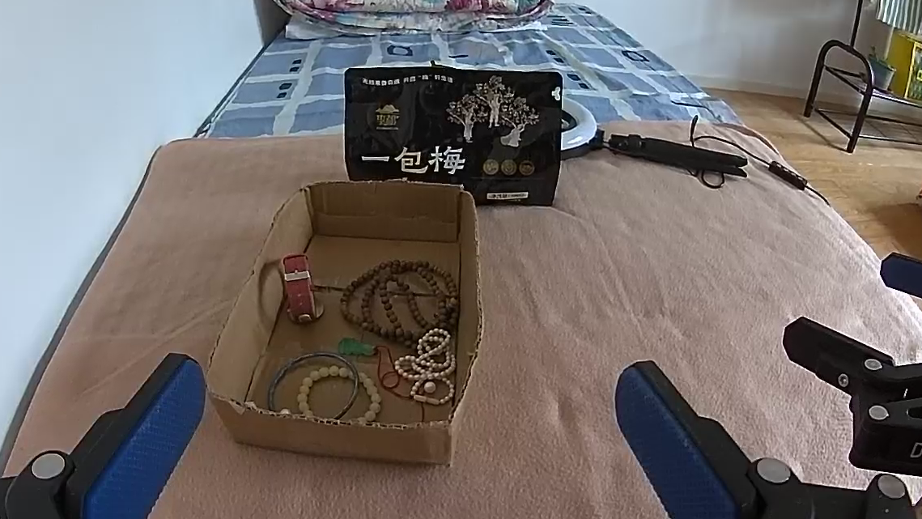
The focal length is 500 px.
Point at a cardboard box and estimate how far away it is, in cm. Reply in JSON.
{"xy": [346, 229], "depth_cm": 50.9}
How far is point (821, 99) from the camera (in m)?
1.698
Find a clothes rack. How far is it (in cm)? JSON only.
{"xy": [809, 108], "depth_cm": 158.8}
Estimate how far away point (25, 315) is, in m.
0.365
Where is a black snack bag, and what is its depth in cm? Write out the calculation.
Pixel: (482, 130)
Edges: (345, 127), (559, 139)
Size in the image = sqrt((559 - 345)^2 + (139 - 127)^2) = 214 px
Actual size ≈ 23.2 cm
Distance = focal length * actual size / size in the image = 500 * 23.2 / 214 = 54.2 cm
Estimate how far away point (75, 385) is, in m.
0.350
